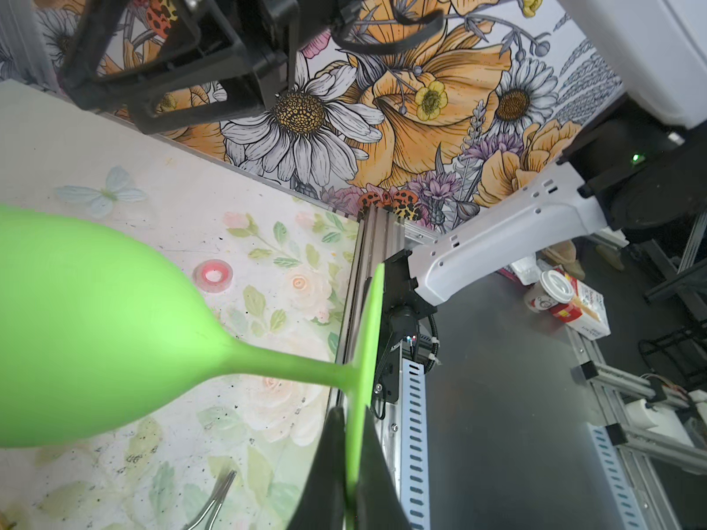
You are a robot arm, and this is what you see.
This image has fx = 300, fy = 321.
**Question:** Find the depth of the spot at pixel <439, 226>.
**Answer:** 28.6 inches

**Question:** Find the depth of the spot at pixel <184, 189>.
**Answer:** 20.8 inches

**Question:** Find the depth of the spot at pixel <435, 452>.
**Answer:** 16.6 inches

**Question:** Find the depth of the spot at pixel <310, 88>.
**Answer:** 21.7 inches

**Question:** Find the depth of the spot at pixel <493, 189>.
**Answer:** 25.4 inches

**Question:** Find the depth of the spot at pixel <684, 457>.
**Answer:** 22.7 inches

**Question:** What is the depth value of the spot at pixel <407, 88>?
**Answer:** 21.0 inches

